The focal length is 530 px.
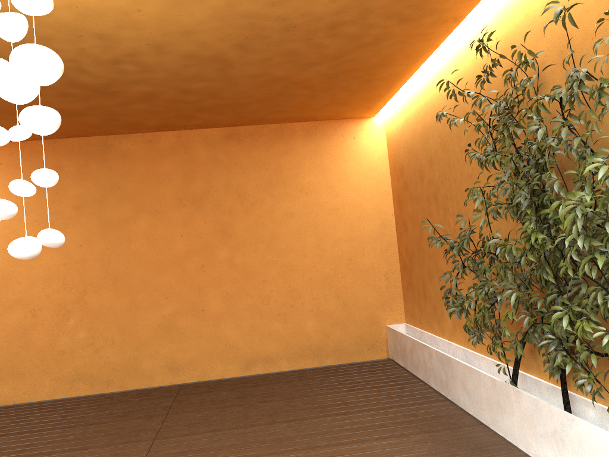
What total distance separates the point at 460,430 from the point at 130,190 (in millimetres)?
4452

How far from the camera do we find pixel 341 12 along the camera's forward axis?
359cm

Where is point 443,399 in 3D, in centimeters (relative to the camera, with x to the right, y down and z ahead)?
(120, 148, 457)

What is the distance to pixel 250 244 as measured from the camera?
6382 millimetres

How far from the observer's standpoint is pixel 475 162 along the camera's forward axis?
4214mm

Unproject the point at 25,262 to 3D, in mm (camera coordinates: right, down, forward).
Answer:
(-3217, 388, 6090)

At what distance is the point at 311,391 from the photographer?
5238 mm

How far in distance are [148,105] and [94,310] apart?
8.28ft

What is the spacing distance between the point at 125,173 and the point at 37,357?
2.34 meters

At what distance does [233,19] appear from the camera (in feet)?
11.6

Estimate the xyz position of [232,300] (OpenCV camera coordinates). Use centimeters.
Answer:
(-86, 86, 632)

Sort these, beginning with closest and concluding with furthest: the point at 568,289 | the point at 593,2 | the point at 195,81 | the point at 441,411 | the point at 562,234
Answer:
the point at 562,234, the point at 568,289, the point at 593,2, the point at 441,411, the point at 195,81

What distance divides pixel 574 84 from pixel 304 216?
4.31 m

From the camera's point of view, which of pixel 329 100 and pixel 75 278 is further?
pixel 75 278

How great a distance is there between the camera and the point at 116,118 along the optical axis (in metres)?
5.58

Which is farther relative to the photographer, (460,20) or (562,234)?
(460,20)

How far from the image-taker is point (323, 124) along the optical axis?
6559mm

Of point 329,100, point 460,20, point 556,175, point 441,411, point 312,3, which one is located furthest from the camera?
point 329,100

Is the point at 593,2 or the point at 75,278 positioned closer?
the point at 593,2

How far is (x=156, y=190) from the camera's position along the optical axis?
6.29 metres

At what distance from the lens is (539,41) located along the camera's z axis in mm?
3202

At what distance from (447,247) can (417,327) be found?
1.49m

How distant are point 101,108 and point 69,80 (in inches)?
32.8
